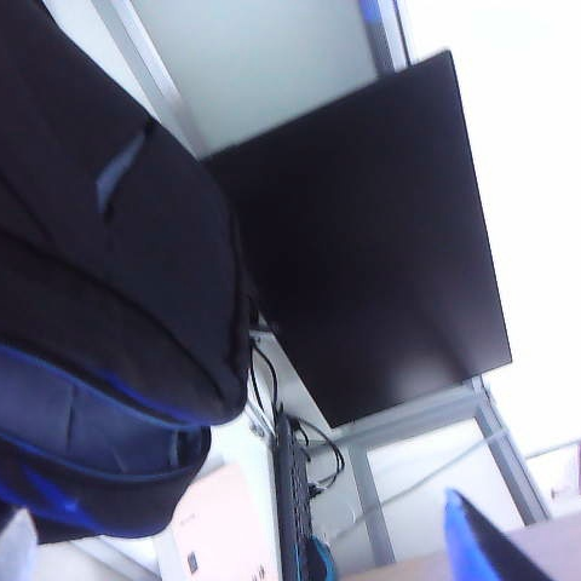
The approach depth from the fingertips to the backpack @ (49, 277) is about 14.7 centimeters.
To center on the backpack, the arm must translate left.
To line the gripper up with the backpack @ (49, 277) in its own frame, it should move 9.6 centimeters left and 3.1 centimeters down.
